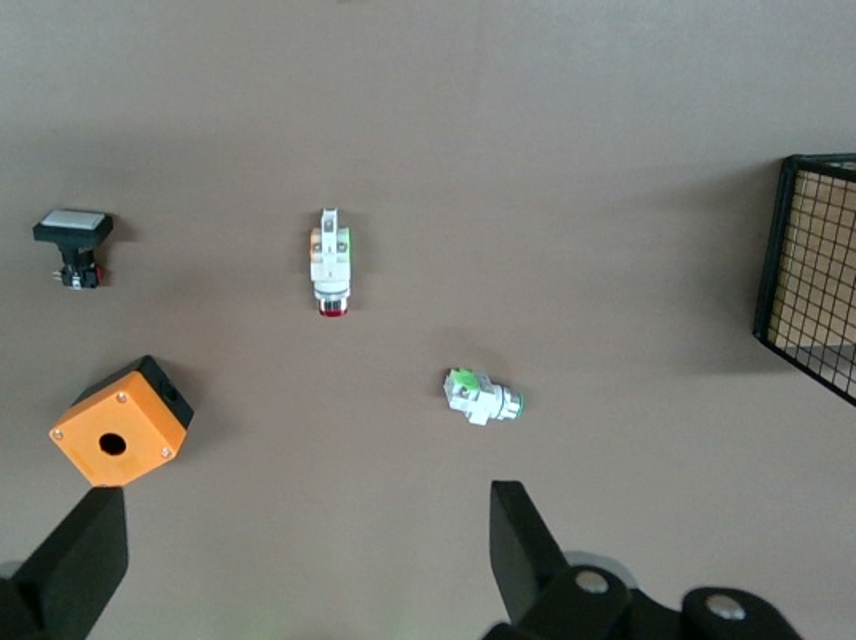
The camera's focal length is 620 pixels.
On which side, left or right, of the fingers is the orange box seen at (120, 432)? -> The orange box seen at (120, 432)? left.
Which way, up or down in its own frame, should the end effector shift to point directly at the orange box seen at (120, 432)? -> Go down.
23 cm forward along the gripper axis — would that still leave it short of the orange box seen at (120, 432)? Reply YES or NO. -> YES
